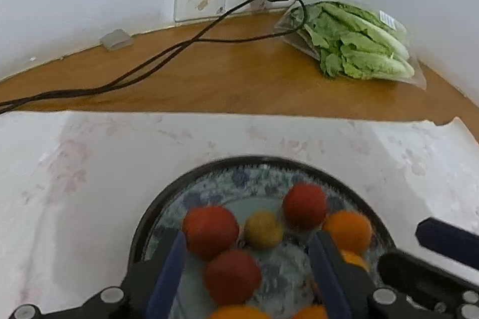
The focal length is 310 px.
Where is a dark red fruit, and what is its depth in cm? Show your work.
Position in the image: (304, 203)
Opposite edges: (301, 182), (307, 229)
Size in pixels = √((307 - 301)² + (229 - 182)²) = 47 px
True size ≈ 3.1 cm
Depth = focal length × true size / size in pixels = 310 × 3.1 / 47 = 20.4 cm
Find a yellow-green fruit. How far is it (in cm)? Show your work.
Position in the image: (262, 227)
Opposite edges: (263, 210), (263, 249)
Size in pixels = 249 - 210 = 39 px
True size ≈ 2.4 cm
Depth = focal length × true size / size in pixels = 310 × 2.4 / 39 = 19.1 cm
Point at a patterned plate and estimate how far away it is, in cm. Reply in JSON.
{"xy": [246, 185], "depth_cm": 21.8}
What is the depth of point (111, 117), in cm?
25.4
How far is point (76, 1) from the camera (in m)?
0.279
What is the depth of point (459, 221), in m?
0.245
